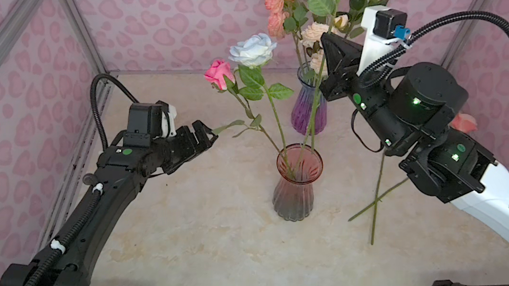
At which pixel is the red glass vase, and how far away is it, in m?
(298, 166), 0.815 m
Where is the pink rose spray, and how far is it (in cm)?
(283, 13), 83.9 cm
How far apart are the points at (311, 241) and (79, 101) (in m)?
0.83
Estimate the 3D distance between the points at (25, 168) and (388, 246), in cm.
90.4
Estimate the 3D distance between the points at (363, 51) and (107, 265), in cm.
76.1
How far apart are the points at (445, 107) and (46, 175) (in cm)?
98.4
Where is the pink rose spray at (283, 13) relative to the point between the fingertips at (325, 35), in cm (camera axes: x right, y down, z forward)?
-4.5, -10.2, 27.4
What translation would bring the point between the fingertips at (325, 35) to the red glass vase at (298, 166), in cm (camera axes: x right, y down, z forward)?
-1.1, 25.3, 25.0
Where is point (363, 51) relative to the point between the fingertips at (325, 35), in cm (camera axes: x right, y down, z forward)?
3.4, 3.9, -9.0
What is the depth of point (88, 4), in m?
1.06
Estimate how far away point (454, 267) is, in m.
0.83
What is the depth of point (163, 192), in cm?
95.1
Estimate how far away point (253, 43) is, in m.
0.64
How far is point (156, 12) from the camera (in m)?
1.09
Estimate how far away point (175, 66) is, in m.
1.26
